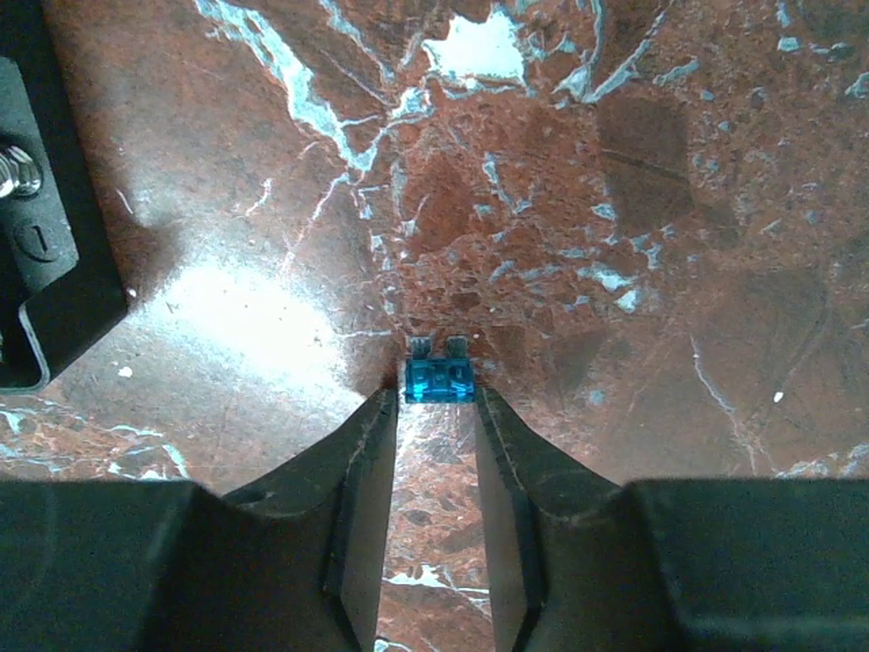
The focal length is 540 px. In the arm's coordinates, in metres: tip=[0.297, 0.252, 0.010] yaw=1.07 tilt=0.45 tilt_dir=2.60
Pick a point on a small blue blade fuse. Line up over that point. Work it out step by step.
Small blue blade fuse: pixel (432, 379)
Going straight down, the gripper lands at: (417, 394)
Error right in the picture ≈ 0.005 m
Error up in the picture ≈ 0.008 m
Picture right, in the arm's axes = (cos(yaw), sin(yaw)) = (cos(1.07), sin(1.07)) = (0.480, 0.877)
Picture up, in the arm's axes = (-sin(yaw), cos(yaw)) = (-0.877, 0.480)
Move = error right · picture right + error up · picture up = 0.005 · (0.480, 0.877) + 0.008 · (-0.877, 0.480) = (-0.005, 0.008) m
New position = tip + move = (0.297, 0.252) + (-0.005, 0.008) = (0.292, 0.260) m
Distance to move = √((-0.005)² + 0.008²) = 0.009 m
Already lined up (within 0.02 m)? 0.009 < 0.02, so yes
